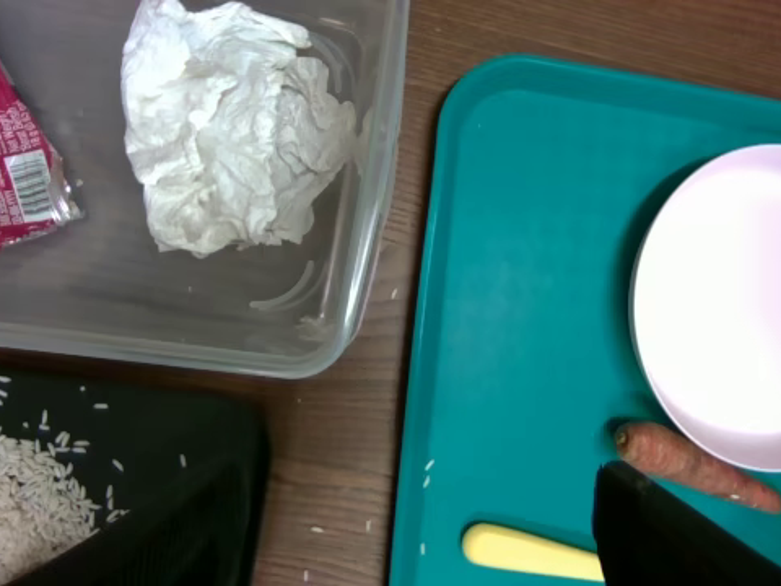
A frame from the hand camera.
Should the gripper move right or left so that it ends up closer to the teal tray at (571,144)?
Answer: Right.
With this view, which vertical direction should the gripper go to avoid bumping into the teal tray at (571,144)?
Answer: Down.
